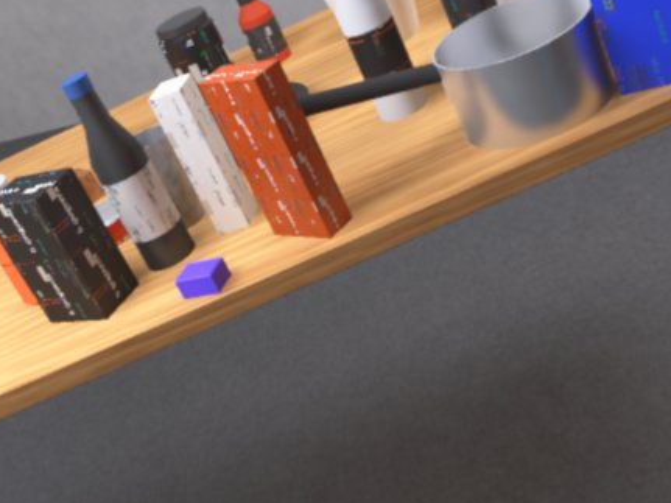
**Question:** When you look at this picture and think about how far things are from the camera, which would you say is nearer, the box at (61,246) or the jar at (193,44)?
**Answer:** the box

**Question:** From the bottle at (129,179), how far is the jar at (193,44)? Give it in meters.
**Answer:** 0.50 metres

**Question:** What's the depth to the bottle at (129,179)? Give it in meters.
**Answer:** 1.20 metres

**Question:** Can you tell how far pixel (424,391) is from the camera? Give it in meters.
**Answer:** 2.21 metres

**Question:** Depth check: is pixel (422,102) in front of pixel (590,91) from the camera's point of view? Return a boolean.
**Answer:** false

